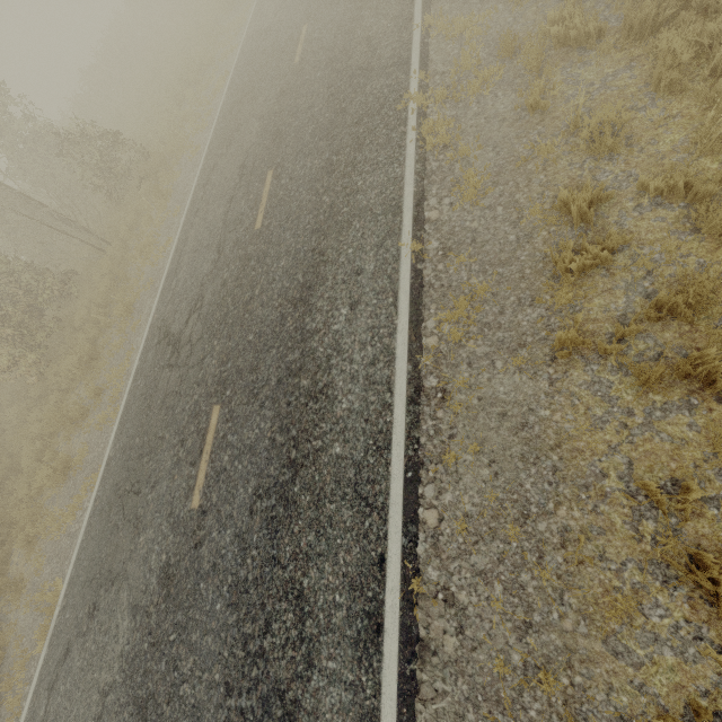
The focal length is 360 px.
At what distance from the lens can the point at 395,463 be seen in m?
4.70

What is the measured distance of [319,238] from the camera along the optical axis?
22.8ft

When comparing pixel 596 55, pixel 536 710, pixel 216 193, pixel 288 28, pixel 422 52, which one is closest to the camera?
pixel 536 710

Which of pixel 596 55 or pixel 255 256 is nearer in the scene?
pixel 596 55

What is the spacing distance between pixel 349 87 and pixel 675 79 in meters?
6.31

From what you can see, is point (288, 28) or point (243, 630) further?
point (288, 28)

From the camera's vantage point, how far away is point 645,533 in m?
3.39

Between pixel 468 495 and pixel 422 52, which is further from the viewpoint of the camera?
pixel 422 52

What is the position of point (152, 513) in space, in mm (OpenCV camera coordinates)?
(-3777, 2774, 6551)

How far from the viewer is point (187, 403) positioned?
718 cm

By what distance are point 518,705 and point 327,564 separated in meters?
2.35

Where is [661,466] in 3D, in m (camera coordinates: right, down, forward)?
(2.91, 1.02, 3.50)

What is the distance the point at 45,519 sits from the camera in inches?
342

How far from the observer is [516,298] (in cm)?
483

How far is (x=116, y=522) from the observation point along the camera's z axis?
7055 millimetres

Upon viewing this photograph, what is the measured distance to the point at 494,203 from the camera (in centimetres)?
553

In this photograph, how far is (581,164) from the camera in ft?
16.5

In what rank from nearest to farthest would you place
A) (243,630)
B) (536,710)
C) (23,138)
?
(536,710) → (243,630) → (23,138)

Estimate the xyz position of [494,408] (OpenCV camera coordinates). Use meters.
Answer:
(1.65, 0.59, 4.46)

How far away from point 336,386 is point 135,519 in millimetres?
4785

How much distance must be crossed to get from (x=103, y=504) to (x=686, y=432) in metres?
9.75

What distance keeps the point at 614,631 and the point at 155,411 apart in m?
8.16

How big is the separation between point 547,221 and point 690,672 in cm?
492
